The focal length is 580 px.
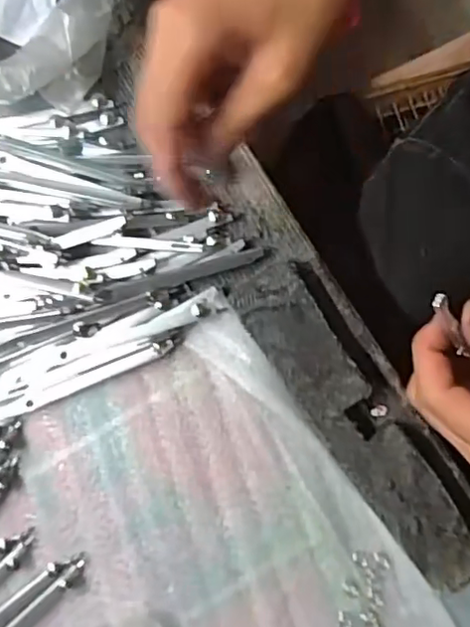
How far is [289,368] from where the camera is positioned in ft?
1.05

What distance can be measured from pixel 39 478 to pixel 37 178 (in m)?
0.17

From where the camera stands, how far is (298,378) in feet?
1.05

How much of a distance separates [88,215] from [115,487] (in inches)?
5.90

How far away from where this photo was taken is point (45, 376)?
0.33m

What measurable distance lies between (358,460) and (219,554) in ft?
0.30

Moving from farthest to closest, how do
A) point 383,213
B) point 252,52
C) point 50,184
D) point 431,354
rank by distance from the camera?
point 383,213 > point 50,184 > point 431,354 > point 252,52

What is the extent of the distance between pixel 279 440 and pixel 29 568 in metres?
0.15

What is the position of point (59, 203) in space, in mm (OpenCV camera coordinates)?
(-98, -63, 316)

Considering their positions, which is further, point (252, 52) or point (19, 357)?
point (19, 357)

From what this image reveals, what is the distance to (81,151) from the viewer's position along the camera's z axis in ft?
1.06

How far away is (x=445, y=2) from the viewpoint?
3.021 feet

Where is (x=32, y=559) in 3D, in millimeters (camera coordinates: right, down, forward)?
(-111, 130, 341)

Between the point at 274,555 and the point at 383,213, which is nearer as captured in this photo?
the point at 274,555

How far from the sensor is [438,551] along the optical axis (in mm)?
317

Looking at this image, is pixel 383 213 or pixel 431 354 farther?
pixel 383 213

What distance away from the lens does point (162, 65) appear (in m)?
0.21

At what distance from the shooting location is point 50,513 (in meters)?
0.34

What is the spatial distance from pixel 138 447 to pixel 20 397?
0.236 ft

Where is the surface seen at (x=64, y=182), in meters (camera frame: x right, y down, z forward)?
(-0.097, -0.075, 0.318)

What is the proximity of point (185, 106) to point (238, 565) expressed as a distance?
0.796ft

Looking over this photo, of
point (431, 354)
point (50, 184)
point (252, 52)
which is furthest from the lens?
point (50, 184)

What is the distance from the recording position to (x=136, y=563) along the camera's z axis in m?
0.34
